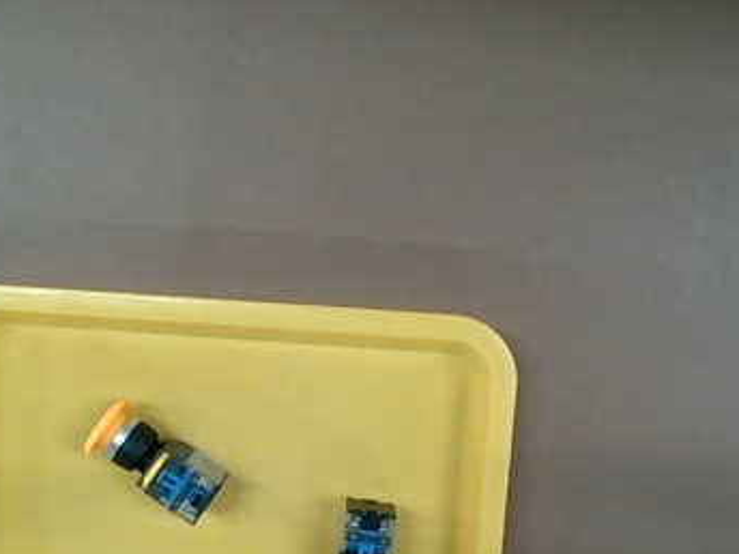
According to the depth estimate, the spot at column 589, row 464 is 491 mm from the camera.
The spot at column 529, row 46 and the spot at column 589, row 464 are 247 mm apart.
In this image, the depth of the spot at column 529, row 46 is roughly 493 mm.
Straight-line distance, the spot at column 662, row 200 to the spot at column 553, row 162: 68 mm.
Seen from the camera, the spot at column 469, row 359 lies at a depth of 476 mm.
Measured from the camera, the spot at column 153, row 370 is 488 mm away.
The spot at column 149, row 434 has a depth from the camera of 465 mm.
